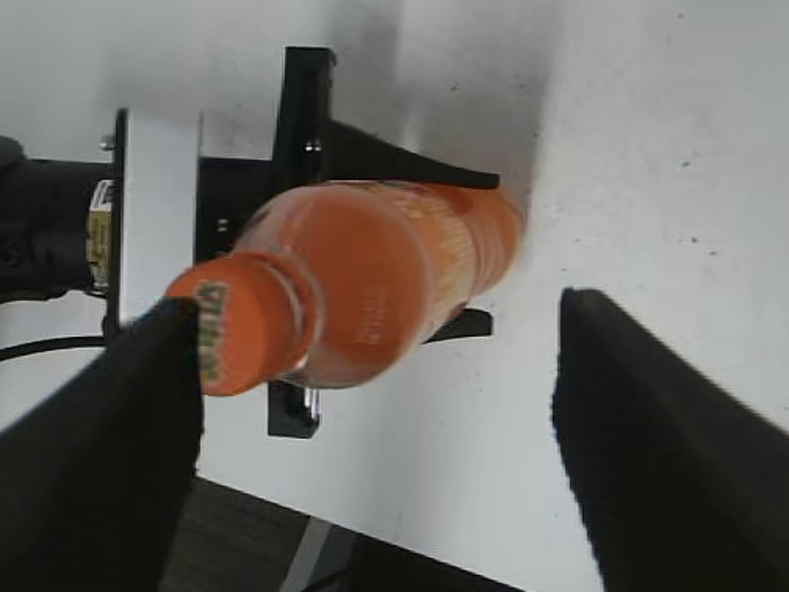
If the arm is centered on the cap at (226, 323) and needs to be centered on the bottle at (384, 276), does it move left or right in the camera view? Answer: right
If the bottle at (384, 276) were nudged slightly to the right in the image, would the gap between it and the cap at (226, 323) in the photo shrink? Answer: no
